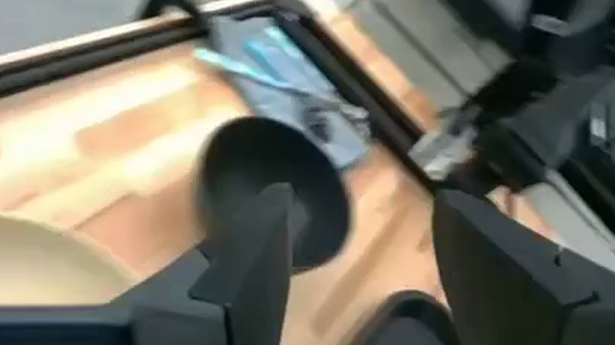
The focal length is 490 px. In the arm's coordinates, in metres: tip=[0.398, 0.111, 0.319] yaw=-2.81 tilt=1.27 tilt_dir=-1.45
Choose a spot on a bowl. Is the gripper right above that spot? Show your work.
Bowl: at (270, 170)
Spot straight below the gripper: below the picture
Offset right in the picture ~ 0.105 m
Offset up in the picture ~ 0.276 m
Picture right, in the arm's axes = (cos(yaw), sin(yaw)) = (cos(-2.81), sin(-2.81)) = (-0.946, -0.326)
Picture up, in the arm's axes = (-sin(yaw), cos(yaw)) = (0.326, -0.946)
Move = offset right * picture right + offset up * picture up = 0.105 * (-0.946, -0.326) + 0.276 * (0.326, -0.946) = (-0.009, -0.295) m
Goal = tip + move = (0.398, 0.111) + (-0.009, -0.295) = (0.389, -0.184) m
Distance to move = sqrt((-0.009)**2 + (-0.295)**2) = 0.295 m
Lined up (within 0.02 m)? 0.295 >= 0.02, so no
